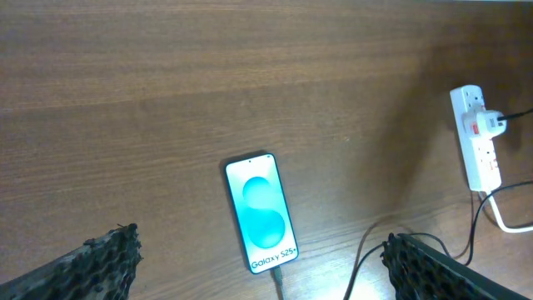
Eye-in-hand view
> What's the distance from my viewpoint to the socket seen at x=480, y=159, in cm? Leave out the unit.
51.5
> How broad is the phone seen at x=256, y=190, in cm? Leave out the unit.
7.3
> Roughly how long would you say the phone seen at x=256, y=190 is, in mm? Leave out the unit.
156
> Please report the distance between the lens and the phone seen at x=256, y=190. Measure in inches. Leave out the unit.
15.1
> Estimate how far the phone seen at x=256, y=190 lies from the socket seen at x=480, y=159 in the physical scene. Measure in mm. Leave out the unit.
447
